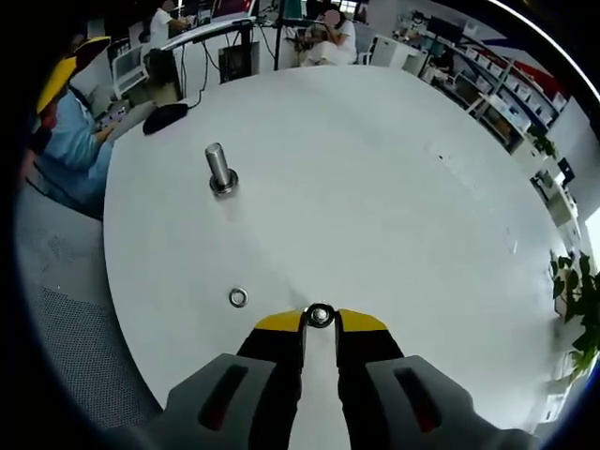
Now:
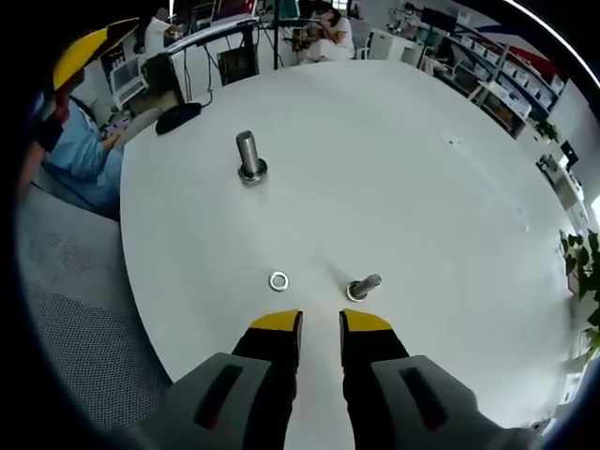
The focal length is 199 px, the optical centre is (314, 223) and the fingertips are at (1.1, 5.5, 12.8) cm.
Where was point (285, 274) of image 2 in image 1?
[245, 290]
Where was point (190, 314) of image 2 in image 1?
[161, 322]
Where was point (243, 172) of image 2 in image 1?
[214, 184]
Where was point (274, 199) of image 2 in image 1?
[242, 212]
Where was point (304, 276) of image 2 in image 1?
[265, 292]
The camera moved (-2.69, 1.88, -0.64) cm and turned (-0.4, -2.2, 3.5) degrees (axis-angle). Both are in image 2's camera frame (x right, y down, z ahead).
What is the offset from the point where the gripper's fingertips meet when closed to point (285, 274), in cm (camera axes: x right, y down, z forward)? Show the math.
Match in image 1: (245, 290)
Lens distortion: too large to triangulate
Depth by eye ~ 18.3 cm
Right of the camera ~ -2.8 cm
Down from the camera ~ 4.9 cm
From the fingertips = (right, down, depth) - fingertips = (-2.8, 4.9, 18.3) - (1.1, 5.5, 12.8) = (-3.9, -0.6, 5.5) cm
Between the fingers? no
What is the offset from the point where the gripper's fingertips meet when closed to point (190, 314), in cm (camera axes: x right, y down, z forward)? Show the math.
Match in image 1: (161, 322)
Lens distortion: too large to triangulate
Depth by eye ~ 15.4 cm
Right of the camera ~ -12.3 cm
Down from the camera ~ 9.1 cm
From the fingertips = (right, down, depth) - fingertips = (-12.3, 9.1, 15.4) - (1.1, 5.5, 12.8) = (-13.4, 3.6, 2.6) cm
Between the fingers? no
